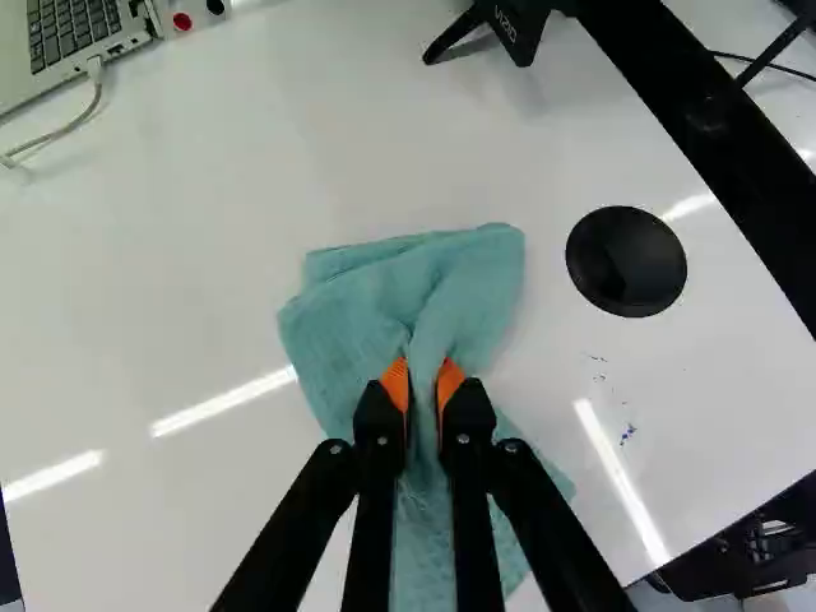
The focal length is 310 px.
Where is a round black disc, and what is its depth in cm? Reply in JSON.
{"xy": [627, 260], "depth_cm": 22.6}
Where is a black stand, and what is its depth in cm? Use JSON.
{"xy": [505, 26], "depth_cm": 21.3}
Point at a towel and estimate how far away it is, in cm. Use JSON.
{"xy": [473, 288], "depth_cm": 19.6}
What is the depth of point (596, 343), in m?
0.21
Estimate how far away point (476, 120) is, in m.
0.26
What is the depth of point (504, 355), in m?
0.21
